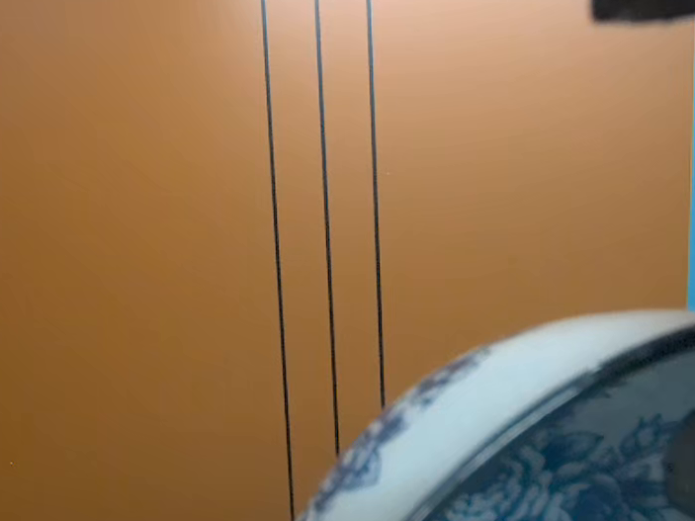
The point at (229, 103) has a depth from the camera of 481 mm.
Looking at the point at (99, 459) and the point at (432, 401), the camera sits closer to the point at (432, 401).
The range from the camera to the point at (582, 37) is 465 mm.
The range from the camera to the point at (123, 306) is 501 mm.
